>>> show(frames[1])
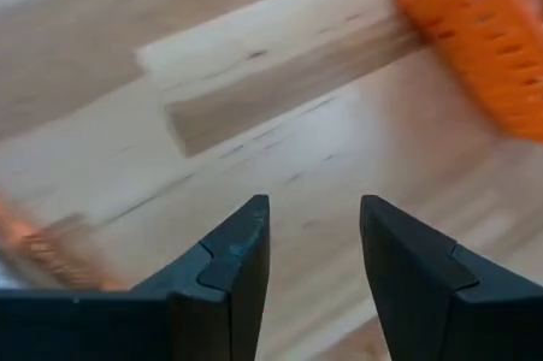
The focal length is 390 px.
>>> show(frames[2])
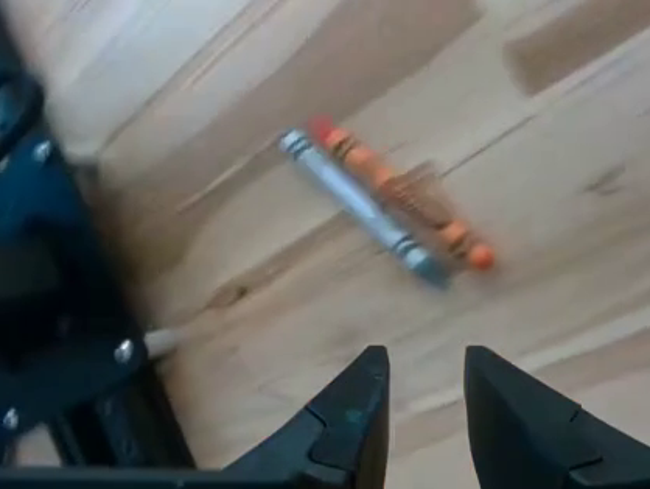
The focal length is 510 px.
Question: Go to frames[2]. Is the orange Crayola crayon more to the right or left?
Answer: right

